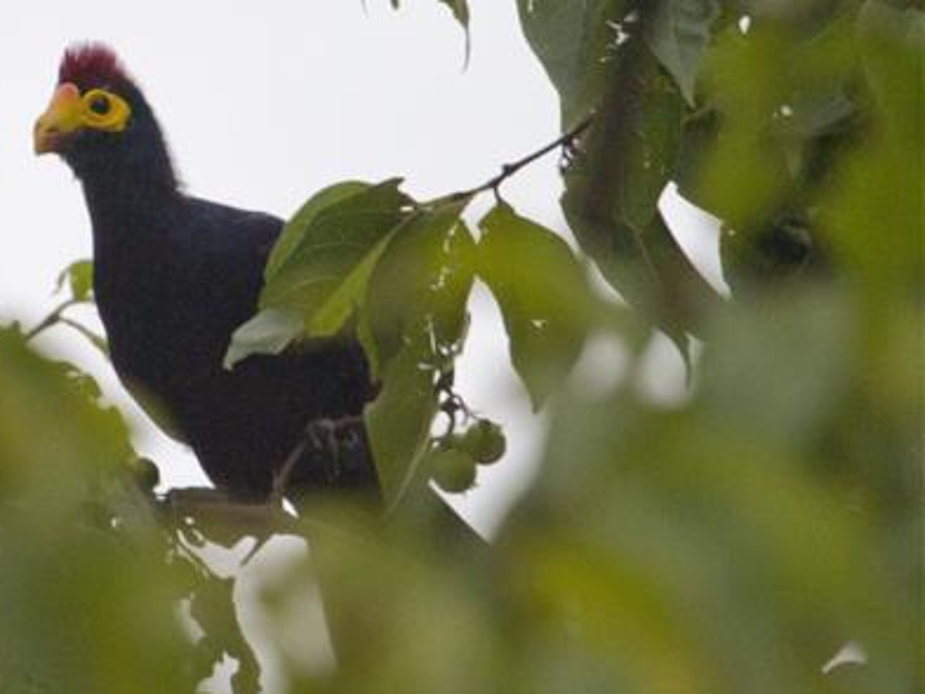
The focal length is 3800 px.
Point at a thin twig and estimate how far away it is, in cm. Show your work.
Location: (516, 165)
Edges: (429, 205), (594, 118)
Size in the image = √((594 - 429)² + (205 - 118)²) = 187 px
Real size ≈ 10.5 cm
Distance from the camera = focal length × real size / size in the image = 3800 × 10.5 / 187 = 213.4 cm
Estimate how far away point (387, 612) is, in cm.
162.4
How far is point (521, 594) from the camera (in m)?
1.63
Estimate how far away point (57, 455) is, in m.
1.64
